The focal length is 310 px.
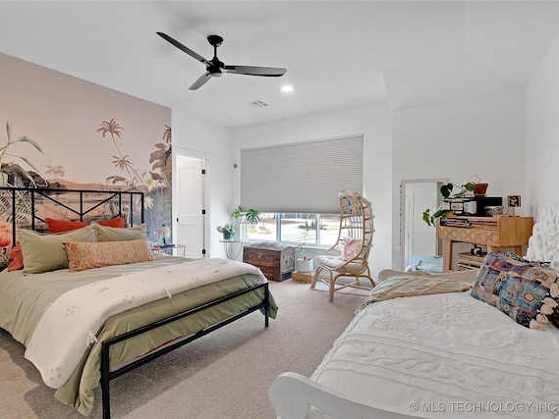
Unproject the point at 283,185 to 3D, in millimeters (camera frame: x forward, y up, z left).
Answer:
(5580, 422, -67)

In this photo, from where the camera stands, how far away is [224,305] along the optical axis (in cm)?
256

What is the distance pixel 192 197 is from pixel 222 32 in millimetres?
3543

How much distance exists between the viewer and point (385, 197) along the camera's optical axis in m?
4.63

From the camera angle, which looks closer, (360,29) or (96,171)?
(360,29)

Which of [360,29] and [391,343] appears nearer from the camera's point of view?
[391,343]

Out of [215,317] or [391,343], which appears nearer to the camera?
[391,343]

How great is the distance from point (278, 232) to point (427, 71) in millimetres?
3480

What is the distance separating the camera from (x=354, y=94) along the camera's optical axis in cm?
427

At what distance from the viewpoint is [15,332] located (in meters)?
2.17

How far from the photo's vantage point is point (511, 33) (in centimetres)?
251

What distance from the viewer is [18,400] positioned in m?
1.88

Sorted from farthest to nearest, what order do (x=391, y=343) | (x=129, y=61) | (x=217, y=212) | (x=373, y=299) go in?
(x=217, y=212)
(x=129, y=61)
(x=373, y=299)
(x=391, y=343)

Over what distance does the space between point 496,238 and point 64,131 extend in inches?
181

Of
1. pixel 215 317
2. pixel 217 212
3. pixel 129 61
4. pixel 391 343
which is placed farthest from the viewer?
pixel 217 212

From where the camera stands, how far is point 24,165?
125 inches

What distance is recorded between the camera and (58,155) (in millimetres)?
3470

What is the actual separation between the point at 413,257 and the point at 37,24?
448 centimetres

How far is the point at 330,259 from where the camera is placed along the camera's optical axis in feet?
13.4

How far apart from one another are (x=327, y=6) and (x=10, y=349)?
372cm

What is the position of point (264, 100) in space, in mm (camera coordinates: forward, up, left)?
(4497, 1573, 215)

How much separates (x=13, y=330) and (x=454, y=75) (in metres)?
4.58

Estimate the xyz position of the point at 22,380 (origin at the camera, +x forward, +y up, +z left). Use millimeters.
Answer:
(2100, -1168, 1760)
